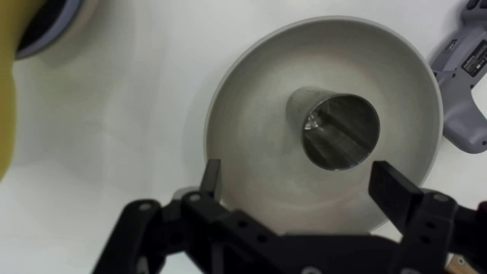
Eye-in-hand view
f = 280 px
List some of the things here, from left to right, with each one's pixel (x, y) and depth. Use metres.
gray plate: [268, 174]; 0.298 m
gray game controller: [460, 65]; 0.258 m

